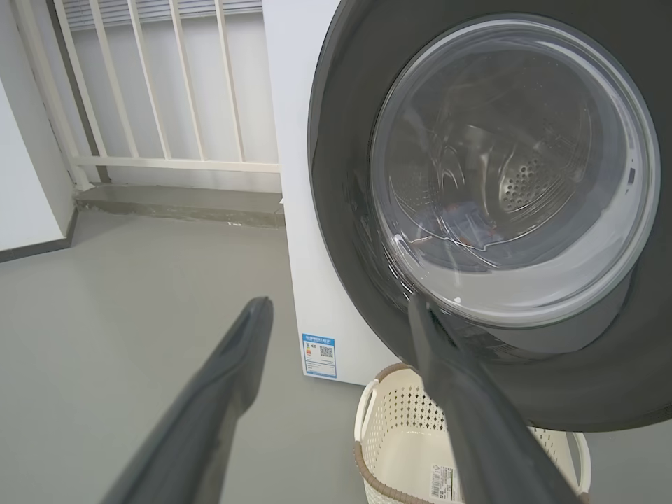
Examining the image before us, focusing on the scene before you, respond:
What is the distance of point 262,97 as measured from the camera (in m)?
1.194

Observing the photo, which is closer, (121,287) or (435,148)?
(435,148)

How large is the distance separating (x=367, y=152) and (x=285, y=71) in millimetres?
143

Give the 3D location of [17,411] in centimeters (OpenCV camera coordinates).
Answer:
(-63.3, 31.8, 67.5)

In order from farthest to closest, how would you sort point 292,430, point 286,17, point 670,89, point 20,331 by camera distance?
point 20,331
point 292,430
point 286,17
point 670,89

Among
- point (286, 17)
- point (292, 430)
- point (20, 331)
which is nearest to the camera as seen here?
point (286, 17)

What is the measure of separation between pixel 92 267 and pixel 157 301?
39.7 centimetres

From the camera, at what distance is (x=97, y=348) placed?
82.8cm

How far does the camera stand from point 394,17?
356 millimetres

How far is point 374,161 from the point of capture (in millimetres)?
452

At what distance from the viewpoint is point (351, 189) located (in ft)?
1.501

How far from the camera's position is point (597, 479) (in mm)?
488

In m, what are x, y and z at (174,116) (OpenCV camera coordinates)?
(-0.624, -0.523, 1.319)

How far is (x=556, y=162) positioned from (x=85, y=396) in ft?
3.048

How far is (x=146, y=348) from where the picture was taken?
81.9cm

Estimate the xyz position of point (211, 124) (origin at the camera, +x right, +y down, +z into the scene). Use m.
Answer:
(-0.469, -0.479, 1.289)

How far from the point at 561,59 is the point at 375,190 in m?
0.256

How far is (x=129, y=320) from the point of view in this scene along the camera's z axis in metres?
0.918

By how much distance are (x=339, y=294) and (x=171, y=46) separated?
116.4cm

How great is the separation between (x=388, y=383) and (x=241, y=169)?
102.6 centimetres

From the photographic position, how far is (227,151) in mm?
1326

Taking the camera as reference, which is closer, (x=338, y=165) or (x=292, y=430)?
(x=338, y=165)

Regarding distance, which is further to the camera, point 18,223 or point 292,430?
point 18,223
